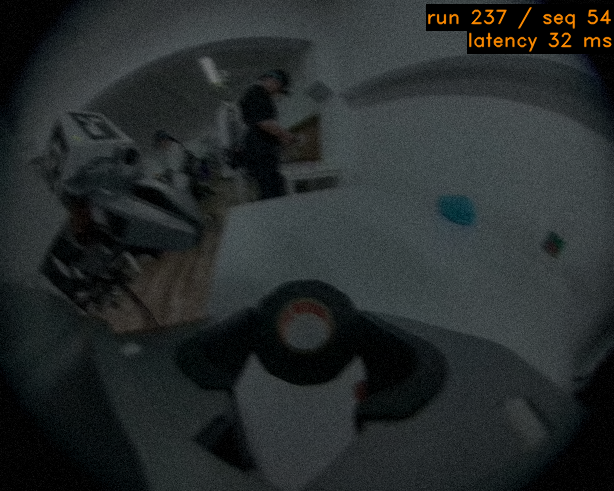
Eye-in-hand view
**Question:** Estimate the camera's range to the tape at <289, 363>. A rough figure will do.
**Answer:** 9 cm

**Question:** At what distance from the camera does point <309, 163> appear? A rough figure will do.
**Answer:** 161 cm

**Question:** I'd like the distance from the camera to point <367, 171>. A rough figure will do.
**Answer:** 120 cm

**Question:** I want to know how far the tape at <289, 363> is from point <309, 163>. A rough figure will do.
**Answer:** 184 cm

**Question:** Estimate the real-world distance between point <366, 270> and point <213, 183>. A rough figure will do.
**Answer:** 595 cm

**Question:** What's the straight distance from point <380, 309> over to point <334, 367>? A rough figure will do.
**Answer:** 13 cm

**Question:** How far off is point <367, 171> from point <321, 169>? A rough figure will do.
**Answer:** 43 cm

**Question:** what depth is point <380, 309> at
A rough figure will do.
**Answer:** 18 cm

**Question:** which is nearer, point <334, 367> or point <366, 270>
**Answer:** Point <334, 367>

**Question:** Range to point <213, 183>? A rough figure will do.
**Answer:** 453 cm

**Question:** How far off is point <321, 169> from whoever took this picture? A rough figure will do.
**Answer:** 123 cm

